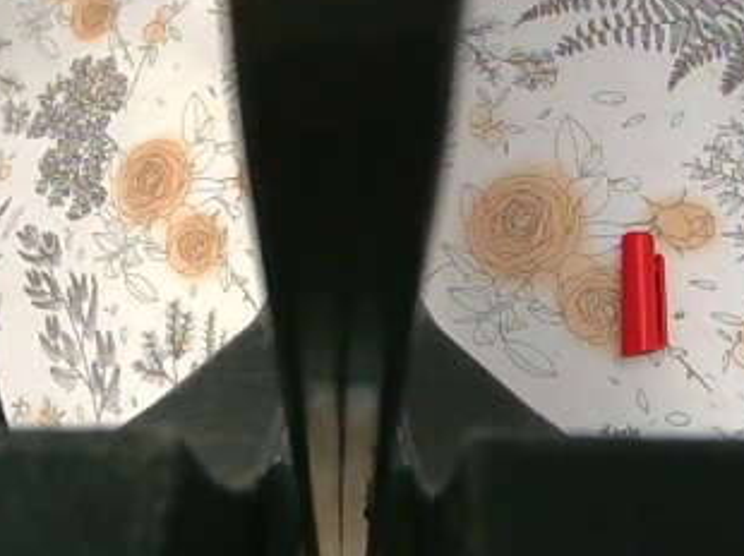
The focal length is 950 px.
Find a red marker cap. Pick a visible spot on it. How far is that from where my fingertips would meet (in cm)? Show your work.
Where the fingertips would meet: at (349, 271), depth ≈ 14.9 cm
Red marker cap: at (642, 295), depth ≈ 31.2 cm
Forward = object depth − fingertip depth = 31.2 − 14.9 = 16.3 cm
Right of the fingertips ≈ 9.5 cm
Down from the fingertips ≈ 2.9 cm
Total distance = √(forward² + right² + down²) = √(16.3² + 9.5² + 2.9²) = 19.1 cm
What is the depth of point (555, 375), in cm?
32.3
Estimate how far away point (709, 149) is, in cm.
32.8
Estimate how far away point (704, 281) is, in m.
0.314
